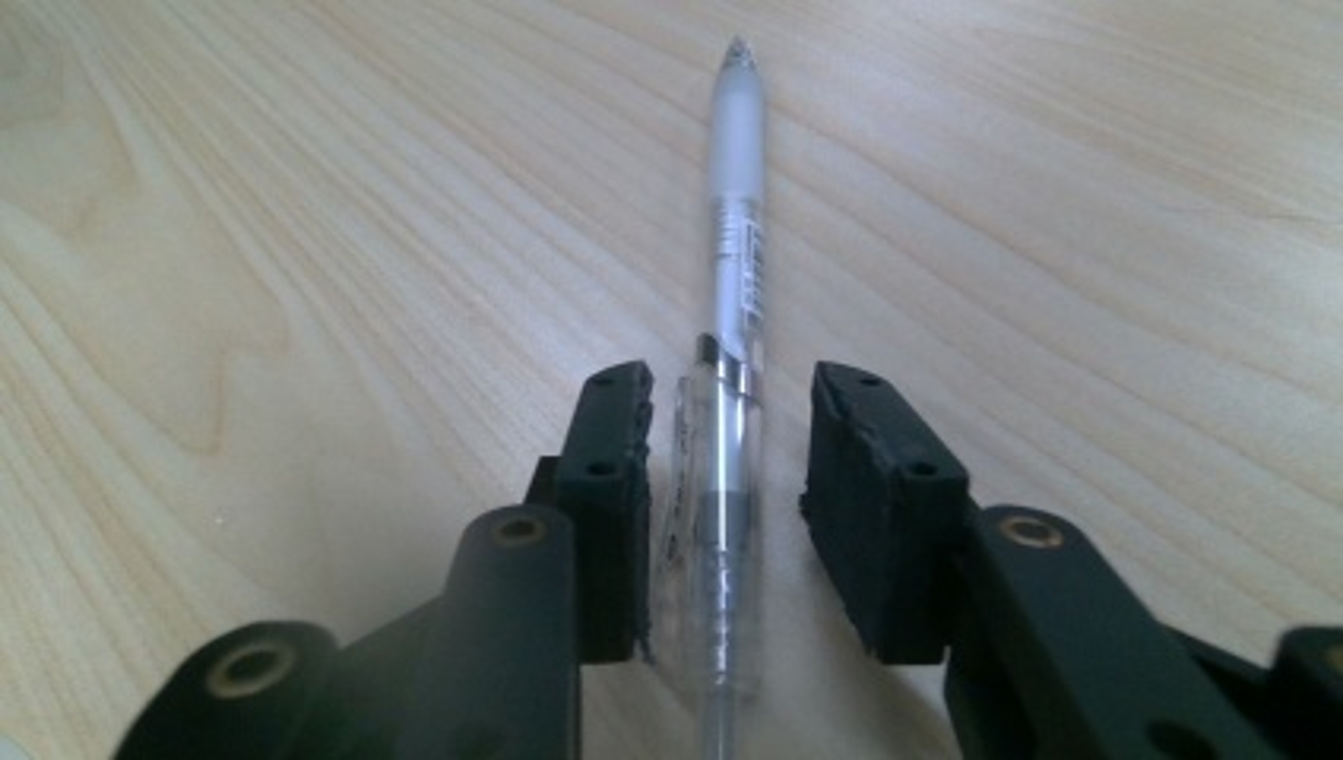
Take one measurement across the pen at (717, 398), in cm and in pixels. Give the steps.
Real size ≈ 1.1 cm
Opposite edges: (682, 398), (758, 399)
Apparent size = √((758 - 682)² + (399 - 398)²) = 76 px
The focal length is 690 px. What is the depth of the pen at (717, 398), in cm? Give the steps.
Depth = focal length · real size / apparent size = 690 · 1.1 / 76 = 10.0 cm
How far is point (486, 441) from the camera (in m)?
0.123
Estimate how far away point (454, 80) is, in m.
0.177
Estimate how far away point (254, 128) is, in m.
0.176
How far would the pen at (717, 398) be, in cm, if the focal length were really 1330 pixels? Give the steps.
Depth = focal length · real size / apparent size = 1330 · 1.1 / 76 = 19.3 cm
